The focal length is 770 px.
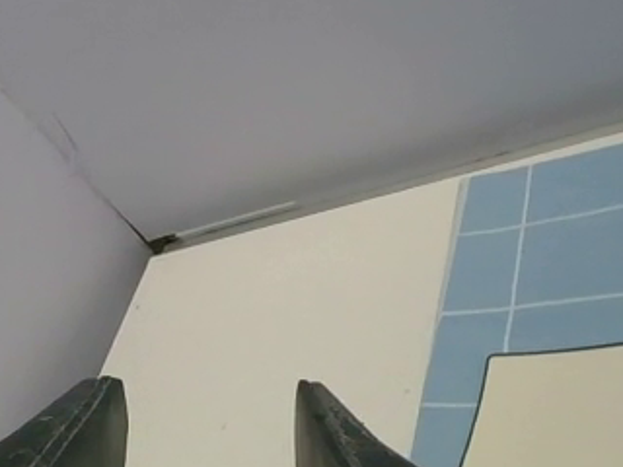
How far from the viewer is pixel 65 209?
2.735 feet

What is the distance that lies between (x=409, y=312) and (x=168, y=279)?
0.330 meters

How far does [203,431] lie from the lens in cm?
64.0

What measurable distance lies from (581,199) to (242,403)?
315mm

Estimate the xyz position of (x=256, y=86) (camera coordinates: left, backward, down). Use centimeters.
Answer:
(5.4, -73.1, -13.7)

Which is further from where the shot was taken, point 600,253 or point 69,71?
point 69,71

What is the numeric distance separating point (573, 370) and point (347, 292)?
22.0 centimetres

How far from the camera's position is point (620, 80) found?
659 mm

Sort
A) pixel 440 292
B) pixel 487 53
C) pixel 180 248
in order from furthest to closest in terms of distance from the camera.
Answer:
pixel 180 248, pixel 487 53, pixel 440 292

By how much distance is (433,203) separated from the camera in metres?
0.698

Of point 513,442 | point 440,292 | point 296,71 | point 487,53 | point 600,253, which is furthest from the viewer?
point 296,71

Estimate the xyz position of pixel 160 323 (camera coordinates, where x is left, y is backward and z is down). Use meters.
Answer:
(0.159, -0.789, 0.096)

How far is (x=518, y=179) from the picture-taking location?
66.4 cm

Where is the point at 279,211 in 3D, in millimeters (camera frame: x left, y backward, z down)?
(36, -833, -23)

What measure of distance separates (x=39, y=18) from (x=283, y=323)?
0.367 meters

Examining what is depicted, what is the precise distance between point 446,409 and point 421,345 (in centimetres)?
6.6

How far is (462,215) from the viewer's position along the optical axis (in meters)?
0.668

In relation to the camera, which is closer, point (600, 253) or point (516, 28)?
point (600, 253)

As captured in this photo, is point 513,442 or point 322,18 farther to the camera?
point 322,18

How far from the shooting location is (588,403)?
0.479 meters

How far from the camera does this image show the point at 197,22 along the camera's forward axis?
0.690 m

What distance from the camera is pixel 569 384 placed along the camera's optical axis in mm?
499

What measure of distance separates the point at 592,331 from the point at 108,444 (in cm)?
45.7
